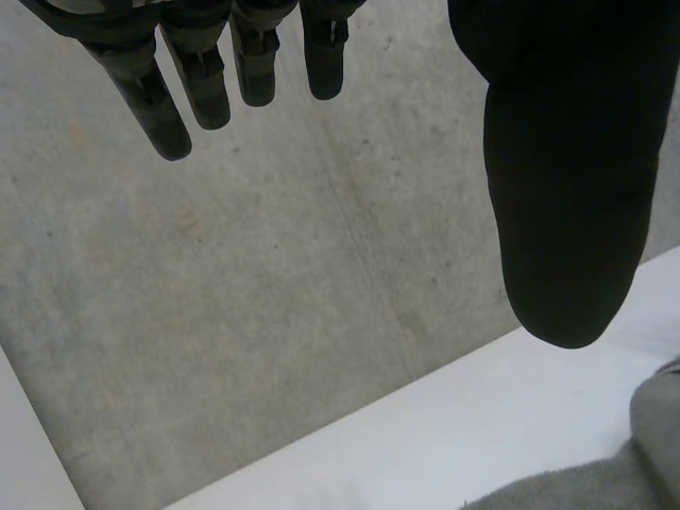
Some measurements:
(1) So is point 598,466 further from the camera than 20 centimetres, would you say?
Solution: Yes
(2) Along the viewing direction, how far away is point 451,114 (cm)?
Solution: About 75.1 centimetres.
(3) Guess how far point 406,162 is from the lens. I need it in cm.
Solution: The depth is 73.7 centimetres.
